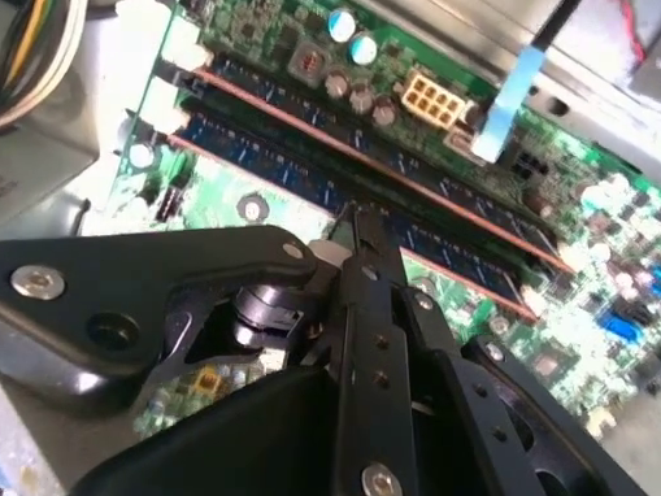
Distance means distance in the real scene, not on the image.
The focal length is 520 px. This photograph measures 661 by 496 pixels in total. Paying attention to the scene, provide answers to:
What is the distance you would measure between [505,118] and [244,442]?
0.13m

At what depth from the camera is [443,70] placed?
172mm

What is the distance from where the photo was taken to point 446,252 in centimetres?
18.1

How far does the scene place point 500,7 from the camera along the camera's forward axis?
0.18m

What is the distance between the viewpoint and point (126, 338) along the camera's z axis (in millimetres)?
72

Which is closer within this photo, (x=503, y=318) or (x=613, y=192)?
(x=613, y=192)

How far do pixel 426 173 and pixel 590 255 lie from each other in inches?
3.24

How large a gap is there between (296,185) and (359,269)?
0.06m

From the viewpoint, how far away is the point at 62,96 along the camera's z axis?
188 mm

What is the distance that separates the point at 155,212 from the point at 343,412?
148 mm

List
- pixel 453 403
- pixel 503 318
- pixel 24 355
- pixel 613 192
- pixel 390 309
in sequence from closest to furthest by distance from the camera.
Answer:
pixel 24 355 → pixel 453 403 → pixel 390 309 → pixel 613 192 → pixel 503 318

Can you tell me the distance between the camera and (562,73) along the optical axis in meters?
0.18

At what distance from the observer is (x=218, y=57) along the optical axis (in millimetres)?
159

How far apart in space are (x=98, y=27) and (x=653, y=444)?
0.28m

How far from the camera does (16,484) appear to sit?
0.06 metres

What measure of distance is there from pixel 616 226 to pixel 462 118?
3.15 inches

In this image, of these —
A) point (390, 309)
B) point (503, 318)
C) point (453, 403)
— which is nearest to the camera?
point (453, 403)

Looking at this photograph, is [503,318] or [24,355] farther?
[503,318]

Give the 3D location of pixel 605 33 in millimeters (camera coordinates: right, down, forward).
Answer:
(98, -76, 179)

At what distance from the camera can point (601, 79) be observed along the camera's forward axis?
18.6cm

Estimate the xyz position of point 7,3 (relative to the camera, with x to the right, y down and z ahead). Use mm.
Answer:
(-107, -81, 174)

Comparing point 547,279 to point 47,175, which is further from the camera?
point 547,279

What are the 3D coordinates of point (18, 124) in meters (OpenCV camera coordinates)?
(-0.112, -0.044, 0.188)
